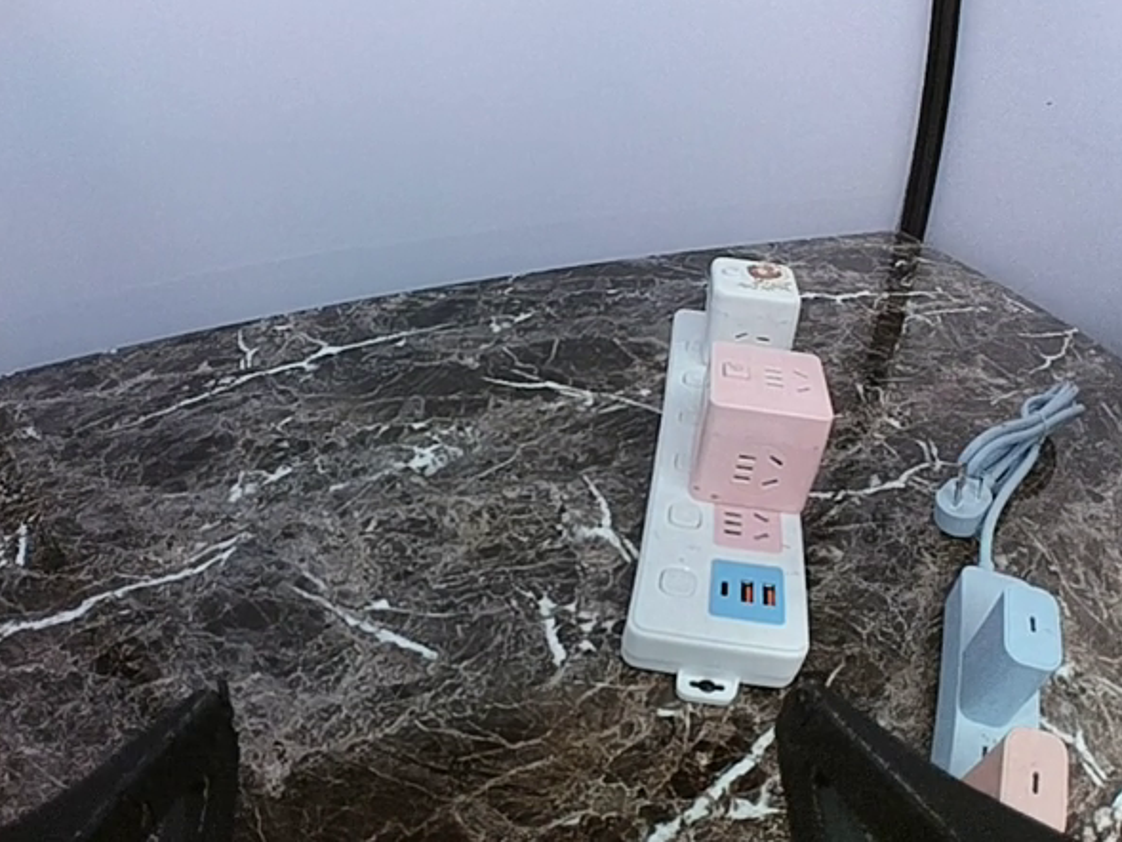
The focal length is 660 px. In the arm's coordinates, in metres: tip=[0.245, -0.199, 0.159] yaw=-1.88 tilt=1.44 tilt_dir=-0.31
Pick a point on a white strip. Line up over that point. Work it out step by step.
White strip: at (717, 576)
Spot straight below the gripper: below the picture
Gap right in the picture: about 0.091 m
Gap up in the picture: about 0.135 m
Picture right, in the arm's axes = (cos(yaw), sin(yaw)) = (cos(-1.88), sin(-1.88)) = (-0.304, -0.953)
Picture up, in the arm's axes = (-sin(yaw), cos(yaw)) = (0.953, -0.304)
Move = gap right * picture right + gap up * picture up = 0.091 * (-0.304, -0.953) + 0.135 * (0.953, -0.304) = (0.101, -0.128) m
Target = tip + move = (0.245, -0.199) + (0.101, -0.128) = (0.346, -0.327) m
Distance to move = sqrt(0.101^2 + (-0.128)^2) = 0.163 m
Lined up before the move (within 0.02 m)? 0.163 >= 0.02, so no
